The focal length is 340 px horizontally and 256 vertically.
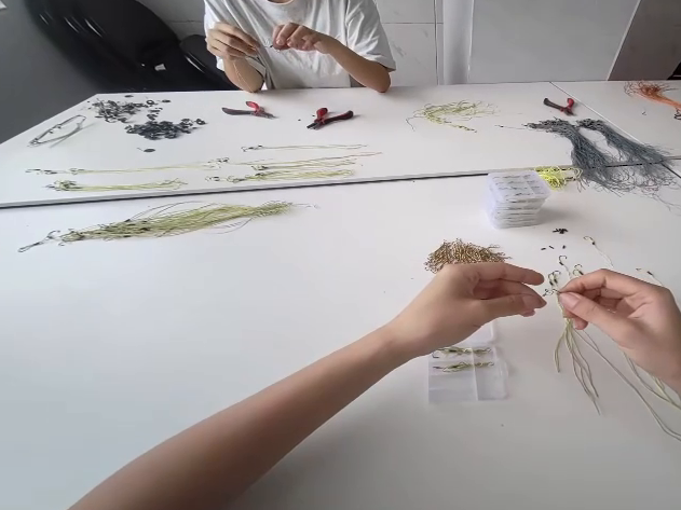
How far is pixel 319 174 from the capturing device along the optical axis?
59.3 cm

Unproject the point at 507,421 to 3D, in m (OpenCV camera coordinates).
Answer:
(0.138, 0.189, 0.271)

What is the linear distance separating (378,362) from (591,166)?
57.4 cm

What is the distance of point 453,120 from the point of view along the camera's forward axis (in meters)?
0.703

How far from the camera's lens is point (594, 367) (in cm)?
27.6

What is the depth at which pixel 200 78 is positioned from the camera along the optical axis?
1.428 metres

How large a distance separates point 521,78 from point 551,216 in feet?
2.477

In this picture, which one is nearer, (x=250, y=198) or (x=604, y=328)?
(x=604, y=328)

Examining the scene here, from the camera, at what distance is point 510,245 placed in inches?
16.27

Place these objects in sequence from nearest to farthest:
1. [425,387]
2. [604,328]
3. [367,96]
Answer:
[604,328]
[425,387]
[367,96]

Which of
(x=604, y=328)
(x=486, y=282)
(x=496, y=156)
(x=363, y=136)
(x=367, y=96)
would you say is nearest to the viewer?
(x=604, y=328)

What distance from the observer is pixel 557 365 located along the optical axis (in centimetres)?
28.9

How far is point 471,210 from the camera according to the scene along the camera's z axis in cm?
46.0

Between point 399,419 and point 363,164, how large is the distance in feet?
1.611

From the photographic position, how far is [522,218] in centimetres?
41.5

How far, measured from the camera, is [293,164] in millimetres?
638

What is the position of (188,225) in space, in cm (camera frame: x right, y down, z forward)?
(-19.3, -5.7, 57.8)

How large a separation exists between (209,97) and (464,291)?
997 millimetres

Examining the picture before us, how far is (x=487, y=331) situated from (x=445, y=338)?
0.126 m

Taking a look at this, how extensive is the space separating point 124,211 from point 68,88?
39.44 inches

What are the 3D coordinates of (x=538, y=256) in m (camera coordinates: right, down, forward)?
(0.250, 0.005, 0.388)

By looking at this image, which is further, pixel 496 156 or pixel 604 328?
pixel 496 156
